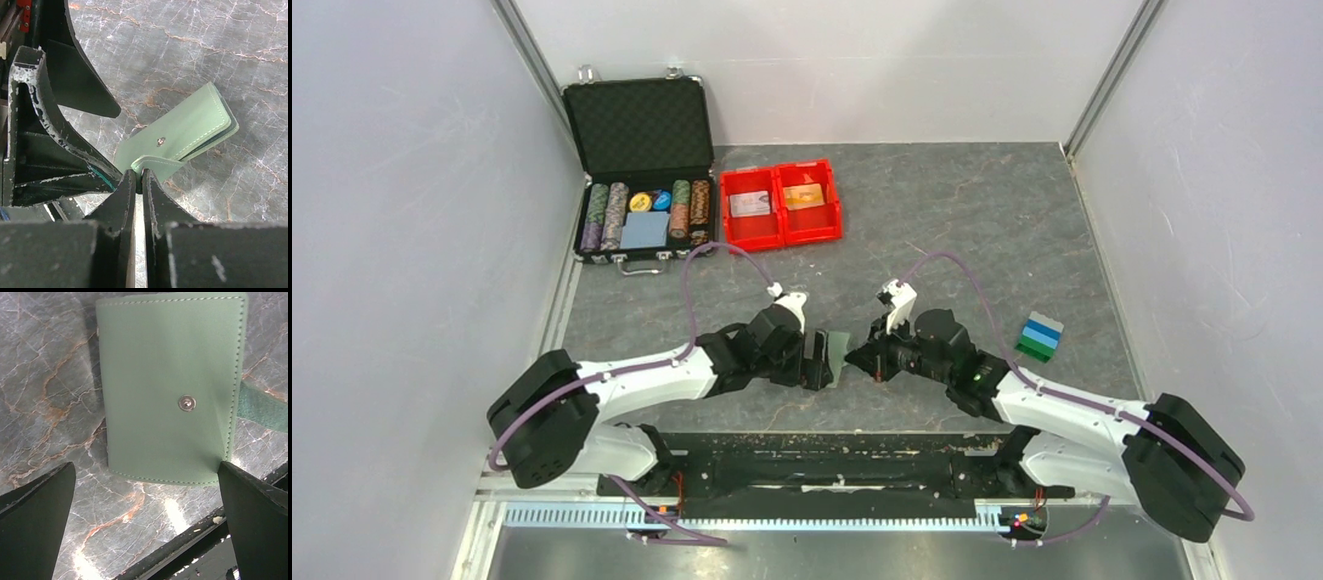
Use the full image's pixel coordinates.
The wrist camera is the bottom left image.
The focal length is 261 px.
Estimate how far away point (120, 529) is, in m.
0.195
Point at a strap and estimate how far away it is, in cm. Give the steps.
Location: (267, 409)
Opposite edges: (275, 429), (285, 401)
Span in the image = √((285 − 275)² + (429 − 401)²) = 30 px
True span ≈ 1.3 cm
Depth = focal length × true span / span in the image = 261 × 1.3 / 30 = 11.3 cm
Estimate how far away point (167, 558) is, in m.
0.226
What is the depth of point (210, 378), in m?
0.129
